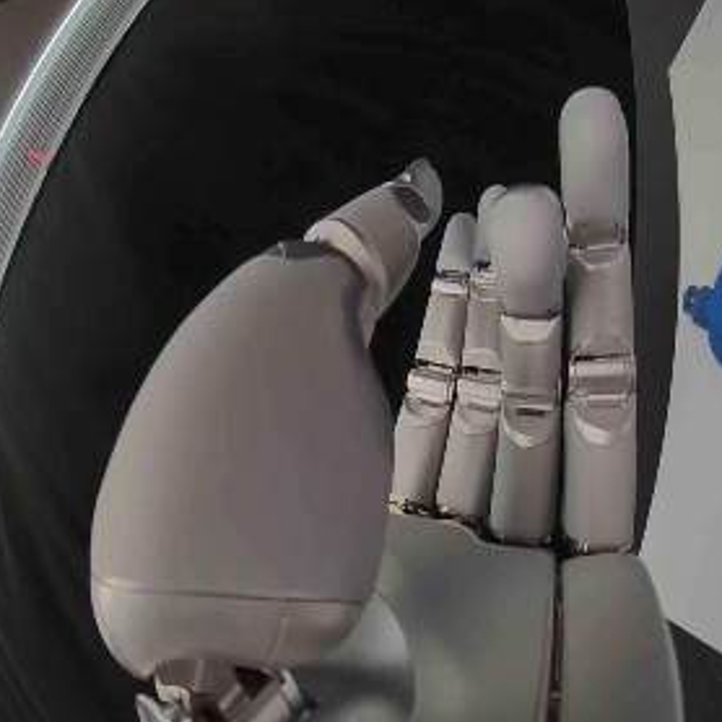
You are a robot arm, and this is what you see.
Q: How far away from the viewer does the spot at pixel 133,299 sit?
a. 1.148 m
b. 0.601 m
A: b
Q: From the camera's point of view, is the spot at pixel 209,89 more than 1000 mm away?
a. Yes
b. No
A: b
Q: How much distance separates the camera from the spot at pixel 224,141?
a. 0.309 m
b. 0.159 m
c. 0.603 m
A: c
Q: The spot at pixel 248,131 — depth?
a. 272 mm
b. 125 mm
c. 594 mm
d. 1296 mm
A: c
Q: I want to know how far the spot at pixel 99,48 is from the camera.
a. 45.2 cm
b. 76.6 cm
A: b
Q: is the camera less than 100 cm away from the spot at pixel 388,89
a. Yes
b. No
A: a
